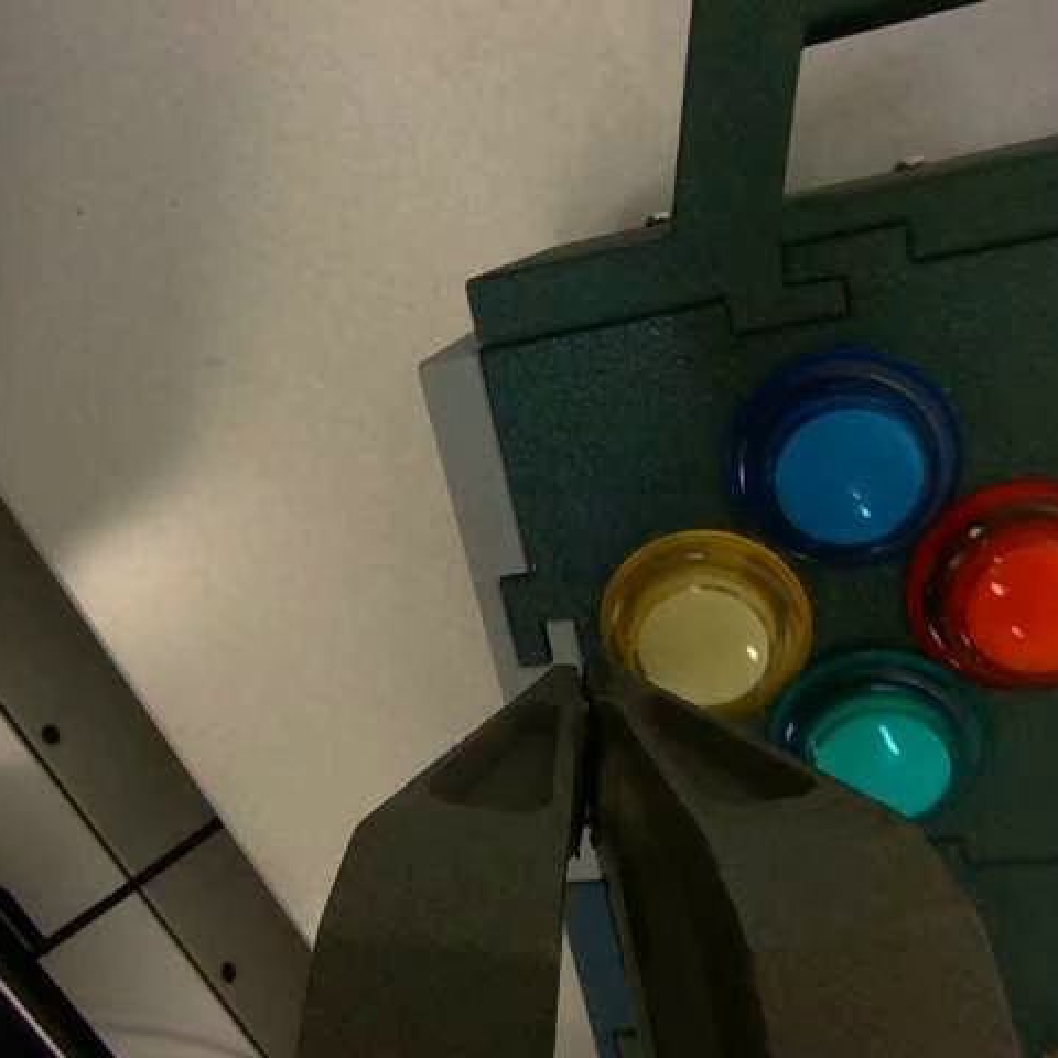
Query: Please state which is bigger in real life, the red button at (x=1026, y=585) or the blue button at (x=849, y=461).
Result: red button
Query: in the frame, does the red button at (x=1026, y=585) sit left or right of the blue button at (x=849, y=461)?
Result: right
